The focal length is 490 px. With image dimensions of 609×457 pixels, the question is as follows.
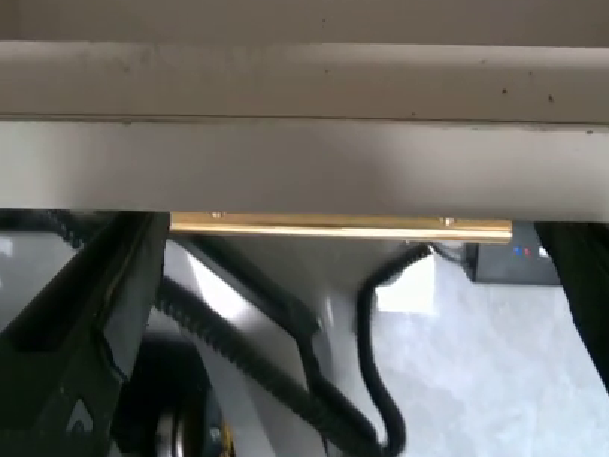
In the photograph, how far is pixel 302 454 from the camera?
49.3 cm

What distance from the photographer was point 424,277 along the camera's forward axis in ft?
2.288

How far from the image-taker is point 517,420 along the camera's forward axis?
78.4 centimetres

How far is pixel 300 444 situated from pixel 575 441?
1.844ft

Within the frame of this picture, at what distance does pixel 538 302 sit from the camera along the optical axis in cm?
70.7

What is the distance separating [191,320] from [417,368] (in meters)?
0.448

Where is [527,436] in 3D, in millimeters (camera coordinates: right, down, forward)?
(369, 344, 795)

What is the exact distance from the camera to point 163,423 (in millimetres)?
546

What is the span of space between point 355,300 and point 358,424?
0.242 metres

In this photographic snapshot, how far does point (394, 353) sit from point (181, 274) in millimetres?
427

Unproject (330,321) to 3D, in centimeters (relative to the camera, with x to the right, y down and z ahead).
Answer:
(4.0, 13.8, 72.6)

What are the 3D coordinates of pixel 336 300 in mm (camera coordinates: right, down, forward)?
(48, 106, 719)

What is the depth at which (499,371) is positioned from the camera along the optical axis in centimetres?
75.1

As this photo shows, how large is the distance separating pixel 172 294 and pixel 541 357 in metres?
0.588

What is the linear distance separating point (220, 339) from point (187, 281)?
0.059 m

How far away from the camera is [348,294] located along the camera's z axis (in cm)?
71.4

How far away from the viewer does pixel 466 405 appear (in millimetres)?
778

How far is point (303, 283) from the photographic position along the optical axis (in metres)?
0.710
